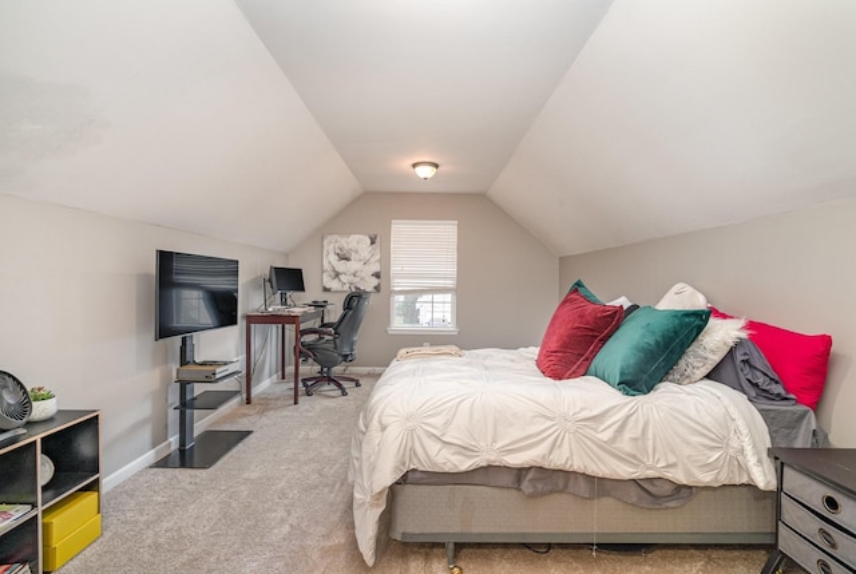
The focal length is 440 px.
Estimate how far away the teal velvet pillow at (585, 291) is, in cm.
281.2
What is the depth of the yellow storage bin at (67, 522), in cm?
182.6
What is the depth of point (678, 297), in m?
2.559
